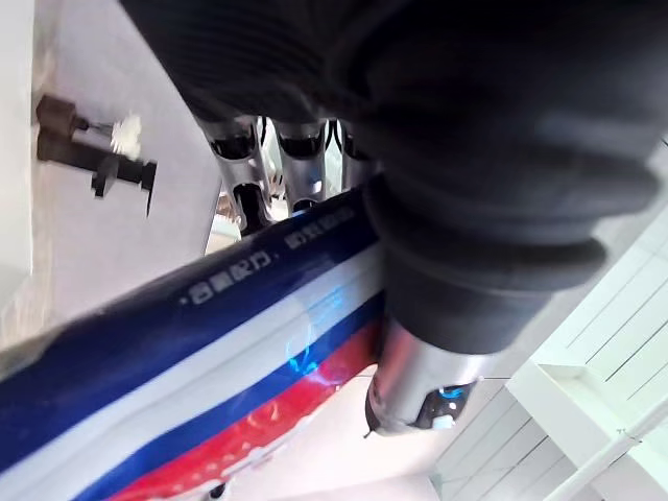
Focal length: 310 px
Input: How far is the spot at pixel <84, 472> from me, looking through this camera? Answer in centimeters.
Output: 6.7 cm or so.
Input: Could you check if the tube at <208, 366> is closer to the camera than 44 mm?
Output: No
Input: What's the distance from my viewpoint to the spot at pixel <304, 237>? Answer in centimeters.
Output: The spot at pixel <304, 237> sits about 8.2 cm away.
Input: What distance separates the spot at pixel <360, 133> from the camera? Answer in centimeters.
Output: 6.3 cm or so.
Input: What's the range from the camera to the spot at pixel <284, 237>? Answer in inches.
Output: It's about 3.2 in away.
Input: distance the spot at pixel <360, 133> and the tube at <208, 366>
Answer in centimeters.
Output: That's roughly 6.2 cm.
